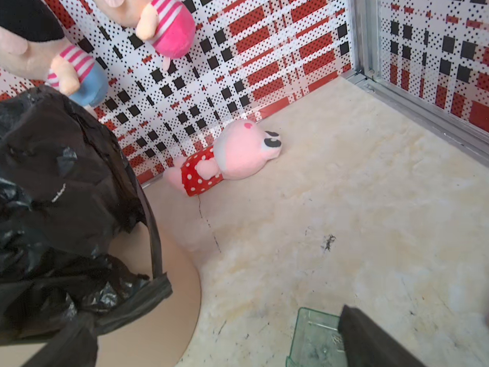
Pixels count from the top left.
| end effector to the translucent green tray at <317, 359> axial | 4.1 in |
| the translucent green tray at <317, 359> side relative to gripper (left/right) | right |
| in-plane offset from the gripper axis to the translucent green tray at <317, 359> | 4.1 in to the right, 7.2 in down |
